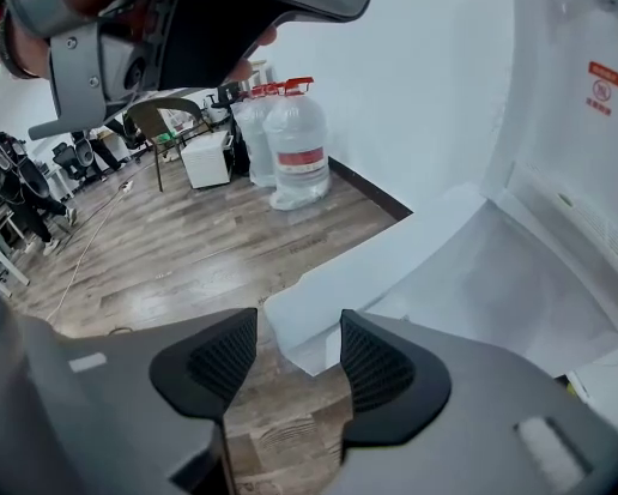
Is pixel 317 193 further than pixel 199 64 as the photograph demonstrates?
Yes

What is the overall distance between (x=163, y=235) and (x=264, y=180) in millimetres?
630

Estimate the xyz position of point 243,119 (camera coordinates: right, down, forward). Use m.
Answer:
(-0.315, -0.622, 0.718)

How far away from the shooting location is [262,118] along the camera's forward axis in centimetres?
69.6

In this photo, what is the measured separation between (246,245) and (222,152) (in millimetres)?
631

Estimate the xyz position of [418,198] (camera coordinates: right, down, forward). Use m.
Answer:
(0.391, -0.164, 0.579)

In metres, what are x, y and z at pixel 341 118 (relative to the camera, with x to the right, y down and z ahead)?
(0.171, -0.621, 0.745)

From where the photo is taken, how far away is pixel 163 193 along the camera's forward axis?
43.73 inches

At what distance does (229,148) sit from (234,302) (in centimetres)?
91.8

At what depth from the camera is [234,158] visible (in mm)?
1094

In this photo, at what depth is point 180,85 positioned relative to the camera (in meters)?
0.069

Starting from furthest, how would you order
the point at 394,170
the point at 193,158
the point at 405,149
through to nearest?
the point at 193,158 > the point at 394,170 > the point at 405,149

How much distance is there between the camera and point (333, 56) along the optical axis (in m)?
0.552

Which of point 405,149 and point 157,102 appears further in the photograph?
point 157,102

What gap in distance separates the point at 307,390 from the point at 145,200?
1.605m

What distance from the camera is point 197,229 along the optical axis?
0.789 meters

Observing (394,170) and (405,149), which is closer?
(405,149)

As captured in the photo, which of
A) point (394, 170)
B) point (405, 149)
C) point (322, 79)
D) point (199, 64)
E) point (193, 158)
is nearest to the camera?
point (199, 64)

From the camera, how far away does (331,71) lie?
622mm

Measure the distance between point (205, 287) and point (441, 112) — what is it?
0.911 m

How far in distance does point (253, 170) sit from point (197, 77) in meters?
0.963

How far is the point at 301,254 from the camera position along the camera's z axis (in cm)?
64.6

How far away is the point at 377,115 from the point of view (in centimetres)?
55.9
